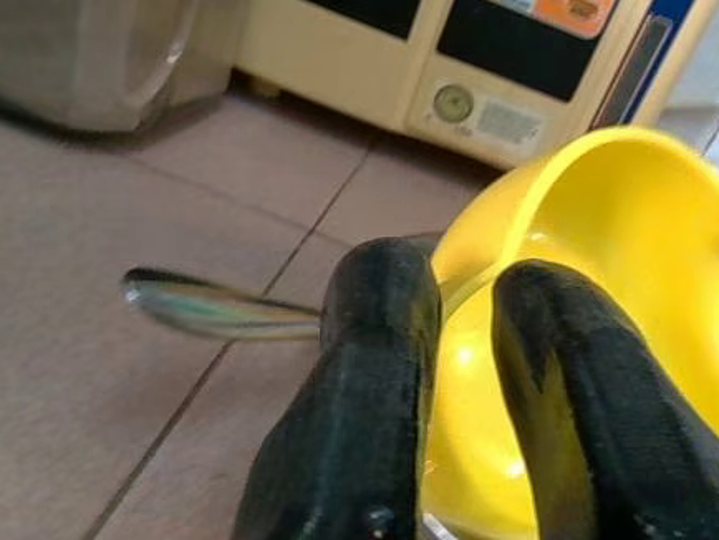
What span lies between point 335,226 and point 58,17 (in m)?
0.12

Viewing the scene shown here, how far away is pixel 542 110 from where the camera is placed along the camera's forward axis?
1.046 ft

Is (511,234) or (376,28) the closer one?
(511,234)

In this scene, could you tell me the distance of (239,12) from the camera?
30.2 cm

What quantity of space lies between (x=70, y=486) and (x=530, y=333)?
11.1cm

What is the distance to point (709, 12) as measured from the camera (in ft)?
0.96

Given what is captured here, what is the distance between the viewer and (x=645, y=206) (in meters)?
0.18

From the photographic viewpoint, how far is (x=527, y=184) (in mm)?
141

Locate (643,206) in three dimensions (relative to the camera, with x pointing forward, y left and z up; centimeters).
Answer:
(18.2, -8.1, 1.8)

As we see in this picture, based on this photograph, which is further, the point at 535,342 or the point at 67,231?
the point at 67,231

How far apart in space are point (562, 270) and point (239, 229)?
17.5 centimetres

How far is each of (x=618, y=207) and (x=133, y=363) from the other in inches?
5.52

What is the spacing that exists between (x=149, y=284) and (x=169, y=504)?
54 millimetres

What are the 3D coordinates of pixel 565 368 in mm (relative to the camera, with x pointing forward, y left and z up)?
(71, -23, -11)

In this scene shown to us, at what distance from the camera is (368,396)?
0.06m

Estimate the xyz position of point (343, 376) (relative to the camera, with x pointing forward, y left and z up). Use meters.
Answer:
(0.067, 0.001, -0.011)

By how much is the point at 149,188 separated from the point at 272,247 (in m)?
0.05

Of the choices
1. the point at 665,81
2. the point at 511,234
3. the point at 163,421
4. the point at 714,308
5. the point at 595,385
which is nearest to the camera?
the point at 595,385

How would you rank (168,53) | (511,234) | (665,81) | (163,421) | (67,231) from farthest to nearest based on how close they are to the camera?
1. (665,81)
2. (168,53)
3. (67,231)
4. (163,421)
5. (511,234)

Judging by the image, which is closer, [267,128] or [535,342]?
[535,342]

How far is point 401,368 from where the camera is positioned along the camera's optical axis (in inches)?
2.70

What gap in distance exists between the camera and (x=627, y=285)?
199 millimetres

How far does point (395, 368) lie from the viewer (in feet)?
0.22
